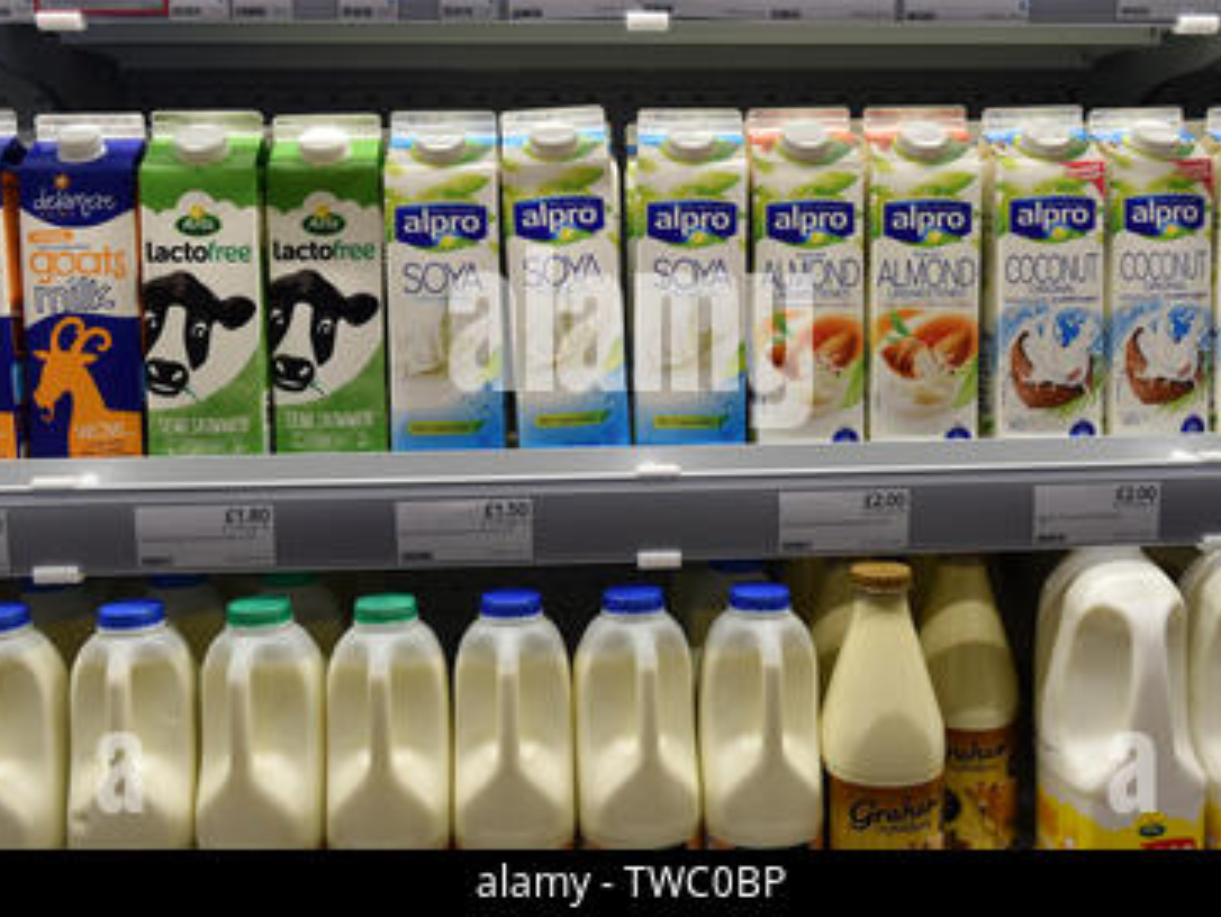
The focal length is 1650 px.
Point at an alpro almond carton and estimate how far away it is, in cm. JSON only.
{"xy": [922, 274], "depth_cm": 114.7}
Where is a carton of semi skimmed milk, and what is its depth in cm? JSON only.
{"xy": [204, 284], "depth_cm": 112.0}
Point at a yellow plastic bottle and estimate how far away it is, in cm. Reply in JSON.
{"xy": [882, 726], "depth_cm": 111.0}
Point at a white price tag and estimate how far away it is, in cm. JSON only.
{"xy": [204, 537], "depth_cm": 107.0}
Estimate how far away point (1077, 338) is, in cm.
115.1
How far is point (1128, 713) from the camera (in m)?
1.112
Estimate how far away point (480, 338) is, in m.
1.131
